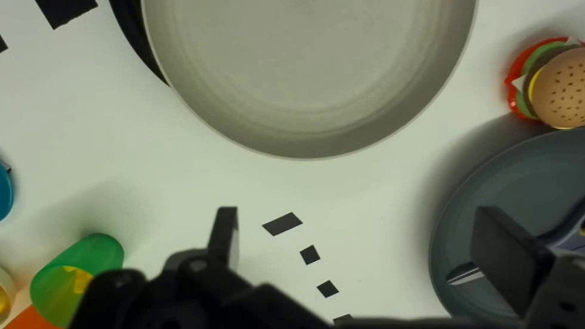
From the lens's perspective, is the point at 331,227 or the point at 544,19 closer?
the point at 544,19

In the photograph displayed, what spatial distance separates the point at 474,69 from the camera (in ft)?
1.347

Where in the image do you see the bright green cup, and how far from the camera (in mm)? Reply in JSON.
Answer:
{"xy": [96, 253], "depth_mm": 430}

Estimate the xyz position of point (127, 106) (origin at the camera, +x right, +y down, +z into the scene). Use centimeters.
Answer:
(-15.9, -5.7, 41.3)

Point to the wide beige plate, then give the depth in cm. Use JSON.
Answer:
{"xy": [302, 135], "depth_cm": 38.1}

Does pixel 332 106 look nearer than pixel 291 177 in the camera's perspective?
Yes

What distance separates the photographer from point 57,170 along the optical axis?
438 mm

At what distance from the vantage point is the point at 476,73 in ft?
1.352

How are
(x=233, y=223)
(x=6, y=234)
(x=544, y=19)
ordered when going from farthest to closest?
(x=6, y=234) → (x=544, y=19) → (x=233, y=223)

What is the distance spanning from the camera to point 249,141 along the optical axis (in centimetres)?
36.2

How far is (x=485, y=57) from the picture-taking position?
1.333ft

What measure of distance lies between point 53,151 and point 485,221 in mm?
416

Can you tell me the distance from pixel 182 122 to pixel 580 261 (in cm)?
36.0

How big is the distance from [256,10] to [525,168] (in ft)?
0.988

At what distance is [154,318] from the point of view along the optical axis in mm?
108

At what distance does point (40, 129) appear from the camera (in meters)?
0.420

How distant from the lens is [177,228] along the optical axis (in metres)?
0.469

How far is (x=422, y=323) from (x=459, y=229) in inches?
15.63

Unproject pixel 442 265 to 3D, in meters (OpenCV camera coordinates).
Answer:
(0.159, 0.107, 0.473)
